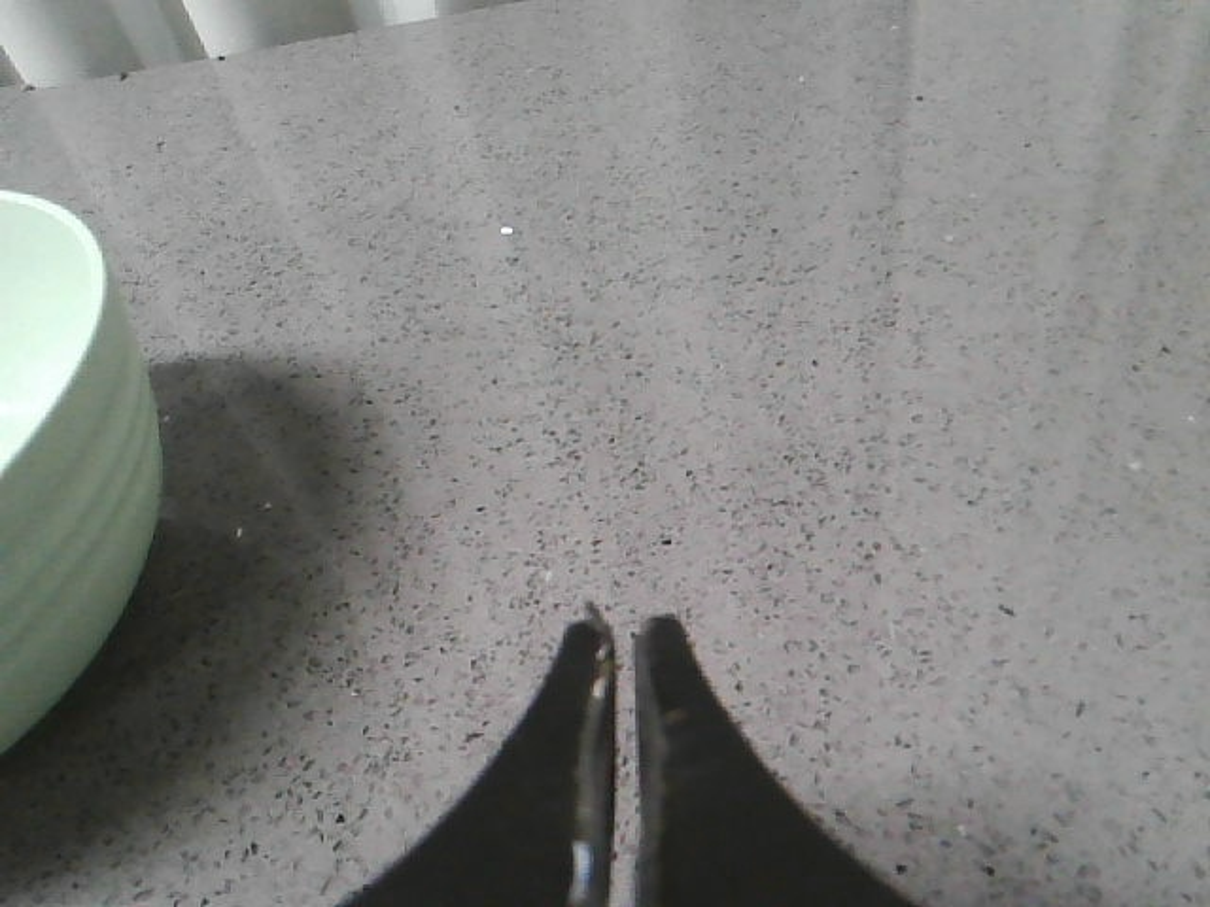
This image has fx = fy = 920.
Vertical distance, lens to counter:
8.1 inches
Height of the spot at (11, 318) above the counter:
2.3 inches
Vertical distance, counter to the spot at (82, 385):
3.6 inches
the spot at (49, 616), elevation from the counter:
2.1 inches
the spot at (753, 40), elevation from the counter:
0.0 inches
